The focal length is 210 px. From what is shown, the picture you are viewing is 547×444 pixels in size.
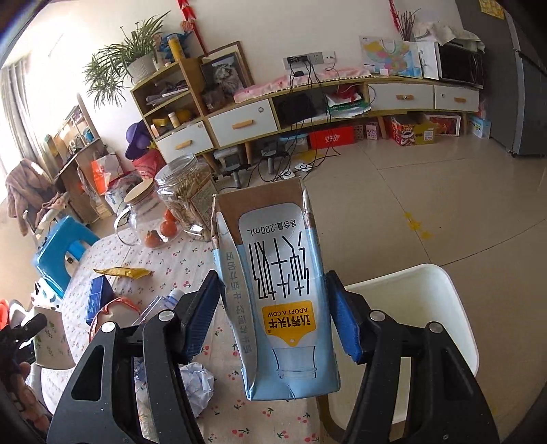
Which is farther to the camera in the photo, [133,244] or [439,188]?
[439,188]

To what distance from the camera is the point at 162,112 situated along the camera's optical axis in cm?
113.2

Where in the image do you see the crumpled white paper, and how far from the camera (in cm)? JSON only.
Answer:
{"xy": [197, 379], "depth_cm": 18.1}

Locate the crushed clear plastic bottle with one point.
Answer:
(154, 307)

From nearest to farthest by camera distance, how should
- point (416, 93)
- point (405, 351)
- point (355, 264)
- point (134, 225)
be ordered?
point (405, 351) → point (134, 225) → point (355, 264) → point (416, 93)

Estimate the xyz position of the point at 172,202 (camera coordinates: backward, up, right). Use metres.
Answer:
(-0.350, 0.037, -0.183)

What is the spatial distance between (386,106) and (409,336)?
50.91 inches

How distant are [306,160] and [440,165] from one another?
0.766 meters

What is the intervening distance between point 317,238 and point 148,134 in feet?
5.016

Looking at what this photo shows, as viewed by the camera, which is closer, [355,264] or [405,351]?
[405,351]

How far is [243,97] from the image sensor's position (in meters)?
1.042

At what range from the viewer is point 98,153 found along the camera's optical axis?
139.4 centimetres

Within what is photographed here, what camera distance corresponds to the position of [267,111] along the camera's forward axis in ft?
3.422

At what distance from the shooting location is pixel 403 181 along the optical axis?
0.817 metres

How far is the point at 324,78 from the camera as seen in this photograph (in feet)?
3.015

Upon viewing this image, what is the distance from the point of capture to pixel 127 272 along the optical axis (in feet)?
1.078

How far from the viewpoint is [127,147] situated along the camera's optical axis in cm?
141.7

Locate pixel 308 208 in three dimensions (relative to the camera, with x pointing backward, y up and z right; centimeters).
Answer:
(-10.8, 0.8, 1.8)

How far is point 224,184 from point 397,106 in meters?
1.148
